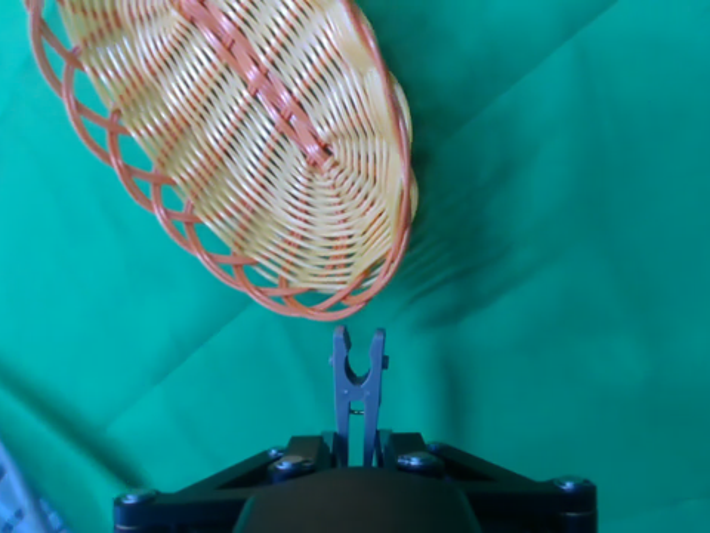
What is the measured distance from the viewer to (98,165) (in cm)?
37.8

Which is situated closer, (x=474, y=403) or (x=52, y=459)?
(x=474, y=403)

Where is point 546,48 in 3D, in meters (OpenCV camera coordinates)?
(0.068, -0.077, 0.236)

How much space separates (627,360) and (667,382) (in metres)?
0.017

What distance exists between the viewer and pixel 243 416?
0.406 m

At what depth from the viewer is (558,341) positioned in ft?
0.915

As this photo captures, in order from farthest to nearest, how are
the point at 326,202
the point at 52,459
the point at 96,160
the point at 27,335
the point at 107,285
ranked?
the point at 52,459 → the point at 27,335 → the point at 107,285 → the point at 96,160 → the point at 326,202

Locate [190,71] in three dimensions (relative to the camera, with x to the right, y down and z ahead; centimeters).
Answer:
(-7.5, -8.9, 30.6)

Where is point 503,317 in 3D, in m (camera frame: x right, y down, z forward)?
(0.064, 0.022, 0.287)

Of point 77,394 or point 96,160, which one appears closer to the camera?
point 96,160

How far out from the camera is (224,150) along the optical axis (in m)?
0.315

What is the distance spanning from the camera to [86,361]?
18.43 inches

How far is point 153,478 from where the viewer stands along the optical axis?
48.8 centimetres

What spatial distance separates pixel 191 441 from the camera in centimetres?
44.5

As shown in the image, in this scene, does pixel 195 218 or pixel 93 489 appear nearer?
pixel 195 218

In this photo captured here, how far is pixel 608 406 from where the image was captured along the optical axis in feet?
0.917

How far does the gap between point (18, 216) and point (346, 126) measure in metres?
0.270

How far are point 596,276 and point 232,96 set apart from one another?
0.175 metres

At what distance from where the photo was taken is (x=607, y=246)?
25.3 centimetres

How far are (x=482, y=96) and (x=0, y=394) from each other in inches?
18.25

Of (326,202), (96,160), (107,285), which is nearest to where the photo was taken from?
(326,202)

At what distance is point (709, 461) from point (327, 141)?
202 mm

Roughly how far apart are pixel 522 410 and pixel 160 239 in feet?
0.709
